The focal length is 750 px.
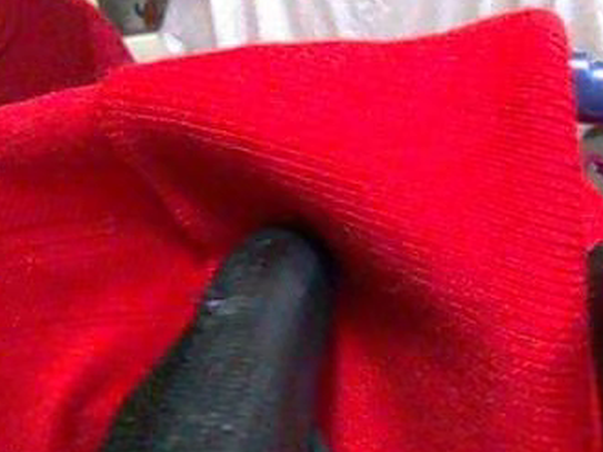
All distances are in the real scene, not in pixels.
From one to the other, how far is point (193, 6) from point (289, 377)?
25.65 inches

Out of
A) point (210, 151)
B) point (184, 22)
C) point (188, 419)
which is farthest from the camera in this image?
point (184, 22)

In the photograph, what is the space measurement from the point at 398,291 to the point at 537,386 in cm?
1.9

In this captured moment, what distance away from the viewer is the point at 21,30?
1.701 feet

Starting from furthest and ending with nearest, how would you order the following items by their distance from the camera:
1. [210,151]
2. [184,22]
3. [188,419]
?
1. [184,22]
2. [210,151]
3. [188,419]

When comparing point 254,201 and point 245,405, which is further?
point 254,201

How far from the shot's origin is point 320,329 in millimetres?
88

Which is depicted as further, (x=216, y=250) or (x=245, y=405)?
(x=216, y=250)

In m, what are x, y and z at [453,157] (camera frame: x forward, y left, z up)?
(0.086, -0.018, 0.008)

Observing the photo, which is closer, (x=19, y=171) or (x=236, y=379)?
(x=236, y=379)

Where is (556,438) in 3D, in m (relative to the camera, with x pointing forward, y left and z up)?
(0.084, -0.029, -0.025)

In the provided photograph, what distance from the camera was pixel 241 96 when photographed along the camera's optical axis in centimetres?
8.5

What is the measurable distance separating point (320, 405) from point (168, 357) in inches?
0.88

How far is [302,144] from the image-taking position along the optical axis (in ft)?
0.272

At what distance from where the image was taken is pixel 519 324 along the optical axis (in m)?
0.082

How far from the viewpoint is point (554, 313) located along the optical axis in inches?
3.27

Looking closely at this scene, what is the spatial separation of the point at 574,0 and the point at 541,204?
0.563 metres

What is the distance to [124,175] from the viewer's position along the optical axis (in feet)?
0.315

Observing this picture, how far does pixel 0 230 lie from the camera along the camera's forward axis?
10.1cm

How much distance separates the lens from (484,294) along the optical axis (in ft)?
0.268

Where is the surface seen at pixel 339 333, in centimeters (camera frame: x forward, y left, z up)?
(9.2, -0.5, -1.3)

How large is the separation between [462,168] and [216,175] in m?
0.029

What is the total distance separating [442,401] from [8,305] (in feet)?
0.191
